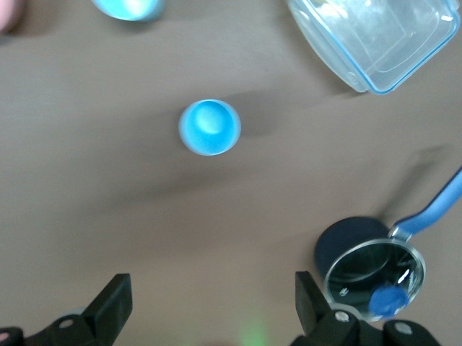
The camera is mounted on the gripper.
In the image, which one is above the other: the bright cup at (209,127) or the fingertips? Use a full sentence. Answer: In the image, the bright cup at (209,127) is above the fingertips.
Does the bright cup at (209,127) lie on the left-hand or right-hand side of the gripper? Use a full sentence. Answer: With respect to the fingers, the bright cup at (209,127) is located on the left.
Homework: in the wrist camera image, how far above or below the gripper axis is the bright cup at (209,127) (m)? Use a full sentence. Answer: The gripper's vertical error to the bright cup at (209,127), expressed in its own frame, is 0.10 m up.
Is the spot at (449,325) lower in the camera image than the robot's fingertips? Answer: Yes.
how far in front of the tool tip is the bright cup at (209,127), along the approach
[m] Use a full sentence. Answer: Along where the gripper points, the separation between its tips and the bright cup at (209,127) is 0.27 m.
